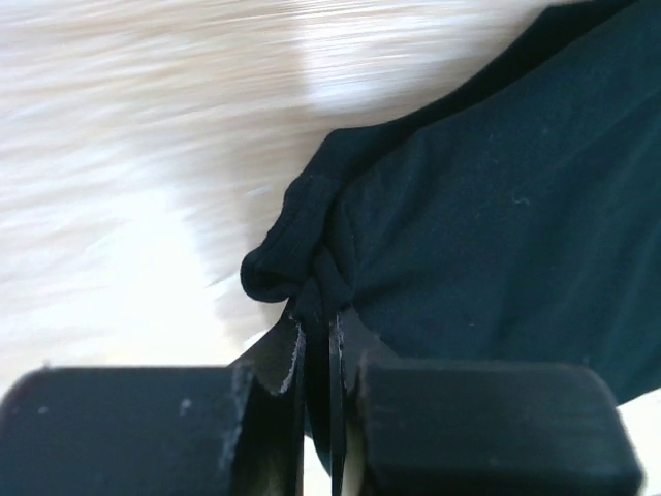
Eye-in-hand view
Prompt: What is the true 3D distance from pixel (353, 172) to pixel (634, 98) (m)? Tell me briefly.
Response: About 0.142 m, straight-line.

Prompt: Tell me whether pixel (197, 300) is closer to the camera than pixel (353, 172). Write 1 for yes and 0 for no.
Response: 0

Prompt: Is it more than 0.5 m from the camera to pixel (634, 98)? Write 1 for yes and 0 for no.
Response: 0

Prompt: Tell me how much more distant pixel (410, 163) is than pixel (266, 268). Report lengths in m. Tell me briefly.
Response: About 0.034 m further away.

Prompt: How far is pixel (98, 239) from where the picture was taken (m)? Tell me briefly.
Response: Estimated at 0.200 m.

